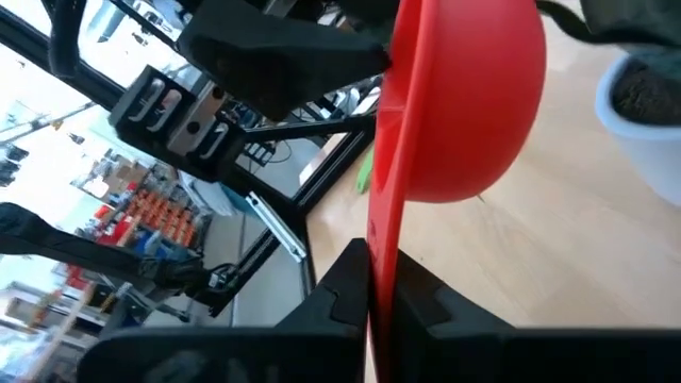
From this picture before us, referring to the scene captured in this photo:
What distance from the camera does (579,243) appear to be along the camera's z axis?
23.6 centimetres

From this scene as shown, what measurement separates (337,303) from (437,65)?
0.176 ft

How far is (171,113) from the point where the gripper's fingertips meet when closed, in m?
0.122

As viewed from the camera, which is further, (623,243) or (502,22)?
(623,243)

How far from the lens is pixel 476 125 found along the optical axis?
0.270 feet

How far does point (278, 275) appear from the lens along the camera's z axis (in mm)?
580

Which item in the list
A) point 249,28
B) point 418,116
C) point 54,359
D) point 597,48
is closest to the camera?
point 418,116

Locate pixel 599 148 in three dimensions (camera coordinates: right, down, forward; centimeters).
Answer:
(20.1, -3.2, 26.3)

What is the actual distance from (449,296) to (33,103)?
4834 mm

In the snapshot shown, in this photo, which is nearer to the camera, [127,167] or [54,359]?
[54,359]

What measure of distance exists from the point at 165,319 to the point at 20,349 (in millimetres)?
957

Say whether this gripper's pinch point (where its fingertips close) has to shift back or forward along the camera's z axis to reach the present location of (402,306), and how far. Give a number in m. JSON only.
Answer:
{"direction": "back", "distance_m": 0.040}

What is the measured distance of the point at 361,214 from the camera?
0.487 meters

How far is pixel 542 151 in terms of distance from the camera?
304 millimetres

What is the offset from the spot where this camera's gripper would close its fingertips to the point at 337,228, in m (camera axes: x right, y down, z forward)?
(-0.011, 0.039, 0.410)

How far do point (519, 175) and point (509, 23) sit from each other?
0.265 m

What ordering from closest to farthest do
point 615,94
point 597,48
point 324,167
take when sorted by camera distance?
1. point 615,94
2. point 597,48
3. point 324,167

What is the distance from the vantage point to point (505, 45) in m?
0.076

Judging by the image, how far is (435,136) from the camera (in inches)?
3.26

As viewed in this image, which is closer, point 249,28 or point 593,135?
point 249,28

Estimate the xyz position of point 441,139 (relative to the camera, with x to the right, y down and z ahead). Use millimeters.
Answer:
(25, -12, 83)

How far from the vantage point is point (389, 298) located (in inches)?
2.98

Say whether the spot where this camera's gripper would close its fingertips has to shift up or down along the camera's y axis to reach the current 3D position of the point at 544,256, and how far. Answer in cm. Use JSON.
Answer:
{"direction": "down", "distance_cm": 3.0}

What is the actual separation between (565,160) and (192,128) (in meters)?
0.281

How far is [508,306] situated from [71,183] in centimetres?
445.8

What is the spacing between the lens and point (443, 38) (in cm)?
7.3

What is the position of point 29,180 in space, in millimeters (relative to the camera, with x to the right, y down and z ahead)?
(-3092, -92, 3442)
